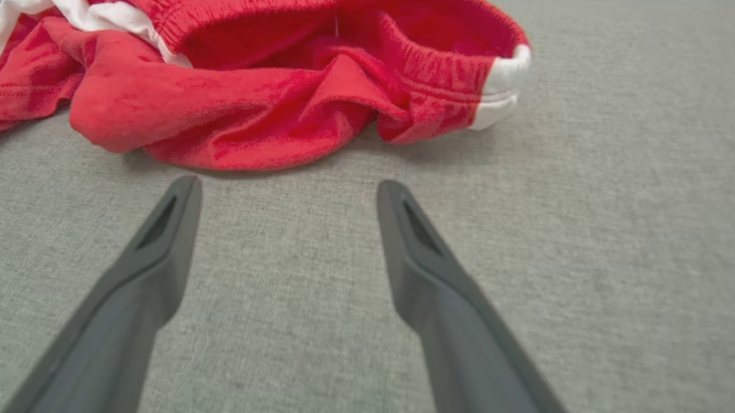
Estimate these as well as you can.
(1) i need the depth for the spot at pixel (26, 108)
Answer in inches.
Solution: 8.3 inches
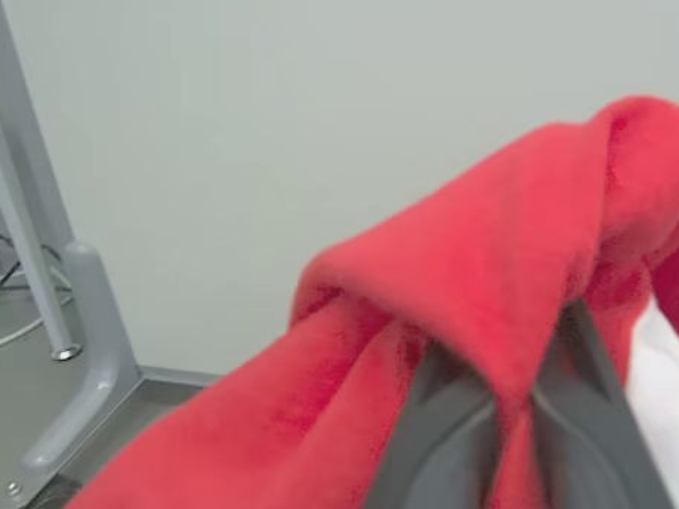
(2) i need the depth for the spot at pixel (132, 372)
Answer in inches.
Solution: 38.9 inches
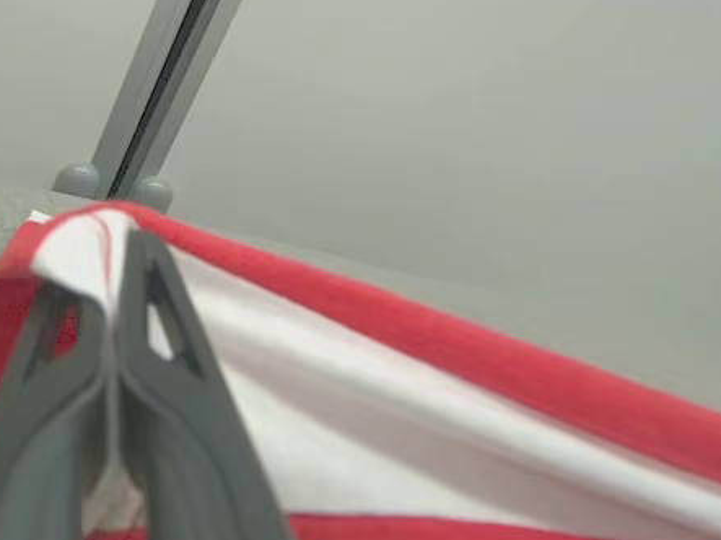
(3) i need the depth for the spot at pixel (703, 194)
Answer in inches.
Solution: 42.7 inches
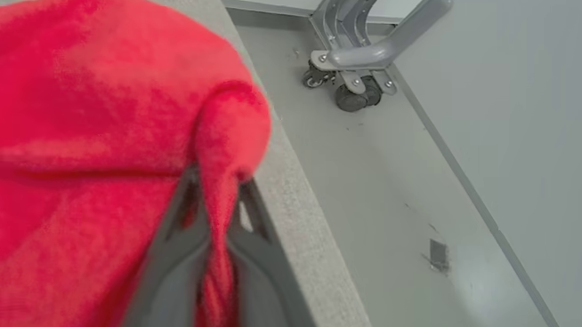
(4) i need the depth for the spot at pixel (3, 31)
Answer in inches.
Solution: 4.2 inches
